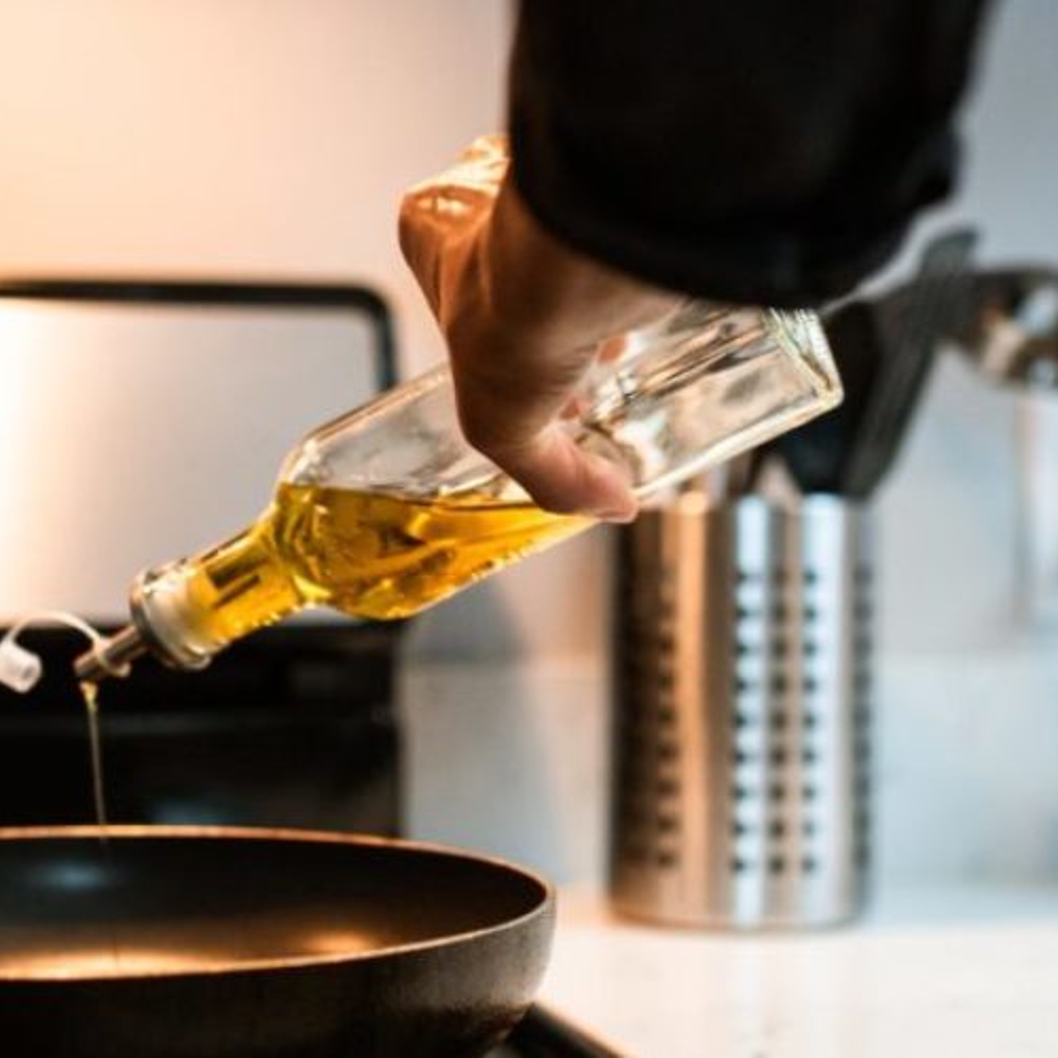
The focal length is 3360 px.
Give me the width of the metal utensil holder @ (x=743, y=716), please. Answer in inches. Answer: roughly 3.9 inches
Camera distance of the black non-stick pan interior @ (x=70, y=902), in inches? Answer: roughly 42.9 inches
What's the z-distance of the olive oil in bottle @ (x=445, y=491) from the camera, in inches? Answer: roughly 40.5 inches
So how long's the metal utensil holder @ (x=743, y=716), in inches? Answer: roughly 6.8 inches
